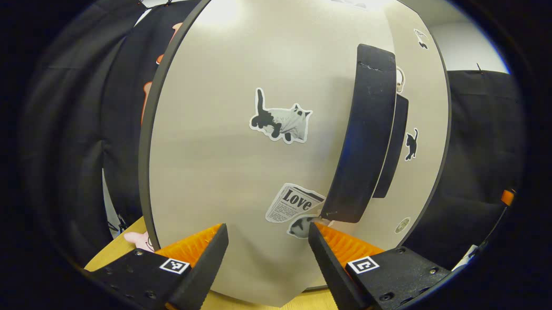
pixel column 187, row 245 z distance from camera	93mm
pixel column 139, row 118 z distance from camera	540mm
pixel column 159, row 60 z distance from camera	482mm
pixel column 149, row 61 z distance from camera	476mm
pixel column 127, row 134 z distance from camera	539mm
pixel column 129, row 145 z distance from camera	555mm
